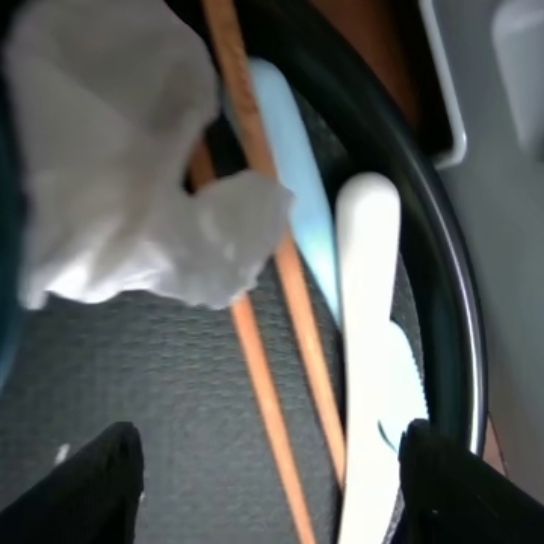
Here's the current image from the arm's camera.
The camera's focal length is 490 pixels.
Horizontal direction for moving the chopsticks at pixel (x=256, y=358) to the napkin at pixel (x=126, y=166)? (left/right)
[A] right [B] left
B
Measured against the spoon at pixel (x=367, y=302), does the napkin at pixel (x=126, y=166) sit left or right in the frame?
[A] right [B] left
B
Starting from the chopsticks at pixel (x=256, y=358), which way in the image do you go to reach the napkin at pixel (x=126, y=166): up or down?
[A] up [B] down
A
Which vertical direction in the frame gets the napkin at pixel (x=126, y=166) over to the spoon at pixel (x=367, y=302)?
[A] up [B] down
B
